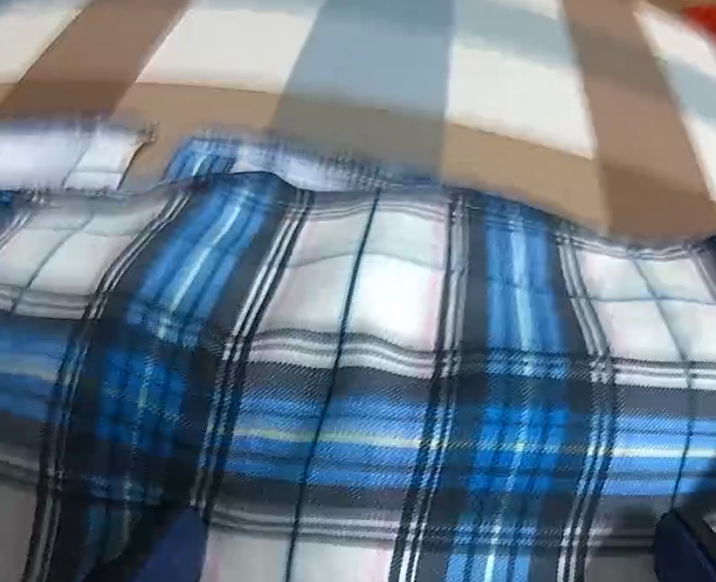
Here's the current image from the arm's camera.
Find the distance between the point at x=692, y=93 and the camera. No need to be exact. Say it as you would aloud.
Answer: twenty-seven centimetres
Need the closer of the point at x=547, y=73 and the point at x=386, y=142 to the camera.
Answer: the point at x=386, y=142
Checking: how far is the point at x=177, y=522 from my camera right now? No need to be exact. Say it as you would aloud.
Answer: ten centimetres
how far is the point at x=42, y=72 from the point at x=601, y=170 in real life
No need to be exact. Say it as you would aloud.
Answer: twenty-six centimetres
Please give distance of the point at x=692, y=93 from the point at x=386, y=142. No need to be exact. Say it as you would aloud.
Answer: twenty-one centimetres
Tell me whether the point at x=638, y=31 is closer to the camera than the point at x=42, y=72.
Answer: no
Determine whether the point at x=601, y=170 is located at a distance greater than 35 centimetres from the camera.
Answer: no
